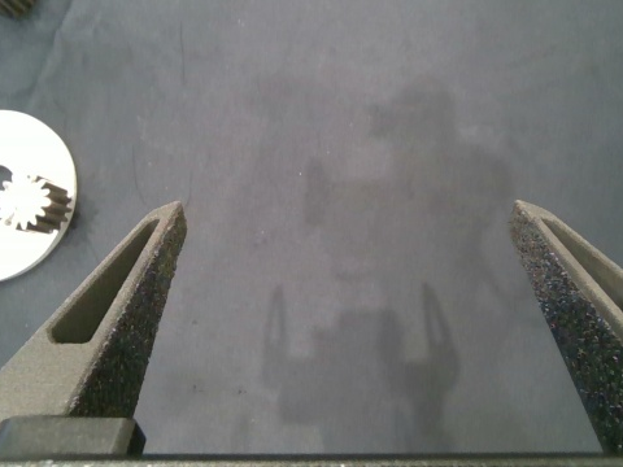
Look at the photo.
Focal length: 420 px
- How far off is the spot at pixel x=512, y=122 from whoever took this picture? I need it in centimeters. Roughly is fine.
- 31 cm
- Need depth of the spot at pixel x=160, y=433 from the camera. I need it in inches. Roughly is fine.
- 12 in
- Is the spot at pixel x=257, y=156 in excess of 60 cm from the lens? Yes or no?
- No
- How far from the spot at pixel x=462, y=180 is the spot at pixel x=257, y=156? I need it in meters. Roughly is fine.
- 0.15 m
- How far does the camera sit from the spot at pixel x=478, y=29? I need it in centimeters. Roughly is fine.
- 32 cm
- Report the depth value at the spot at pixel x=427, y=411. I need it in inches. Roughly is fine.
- 11 in
